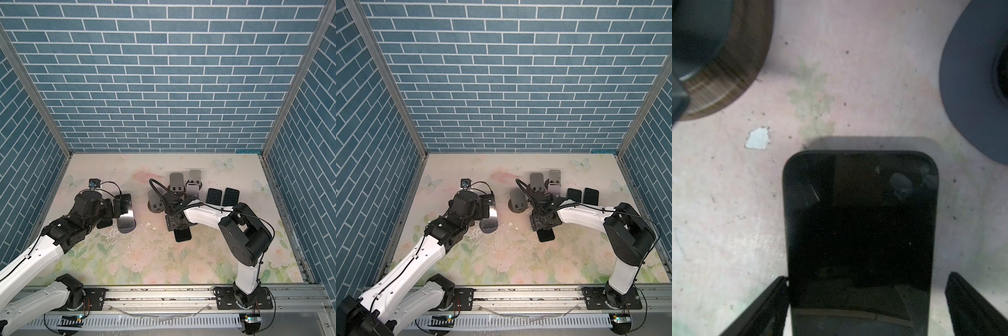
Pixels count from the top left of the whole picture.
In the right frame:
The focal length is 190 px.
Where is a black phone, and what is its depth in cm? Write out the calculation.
Location: (861, 232)
Edges: (786, 242), (933, 242)
Size in the image = 933 - 786 = 147 px
Physical size ~ 6.9 cm
Distance from the camera = focal length * physical size / size in the image = 190 * 6.9 / 147 = 8.9 cm
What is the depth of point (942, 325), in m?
0.111
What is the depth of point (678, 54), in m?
0.074
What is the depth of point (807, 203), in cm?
8.5
